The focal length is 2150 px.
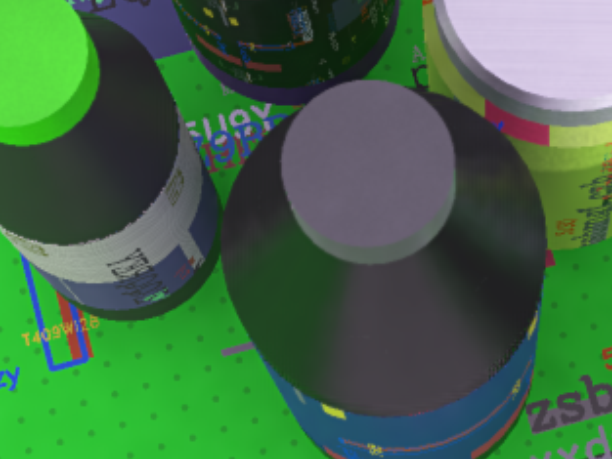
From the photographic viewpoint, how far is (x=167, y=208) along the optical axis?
19.39 inches

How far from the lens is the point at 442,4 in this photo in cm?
45.0

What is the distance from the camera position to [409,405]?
1.394ft

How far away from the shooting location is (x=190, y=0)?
51.3cm

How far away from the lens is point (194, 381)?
557mm

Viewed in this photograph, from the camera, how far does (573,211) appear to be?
514 millimetres

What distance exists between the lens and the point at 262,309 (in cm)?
41.7

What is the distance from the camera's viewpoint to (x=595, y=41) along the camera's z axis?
44.5 centimetres
